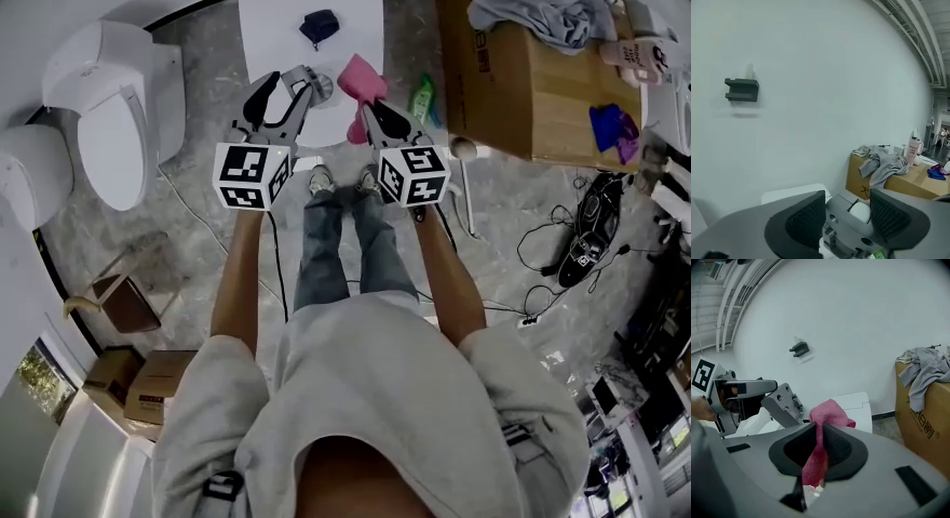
* **greater camera distance (point (x=821, y=141), point (x=925, y=137)):** point (x=925, y=137)
* **estimated depth of point (x=929, y=109):** 1875 millimeters
* **nearest pick (point (x=914, y=97), point (x=869, y=151)):** point (x=869, y=151)
* **point (x=776, y=117) or point (x=844, y=131) in front:** point (x=776, y=117)
* **point (x=914, y=97) to point (x=776, y=117) dist:** 2072 millimeters
* **point-to-point distance point (x=929, y=109)–point (x=869, y=151):** 3014 millimeters
* **point (x=821, y=141) distance from point (x=844, y=131):** 206 millimeters
